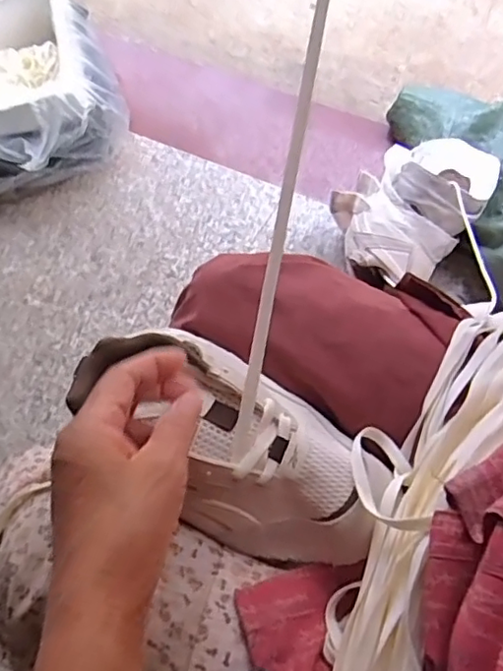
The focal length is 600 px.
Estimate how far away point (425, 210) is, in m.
0.899
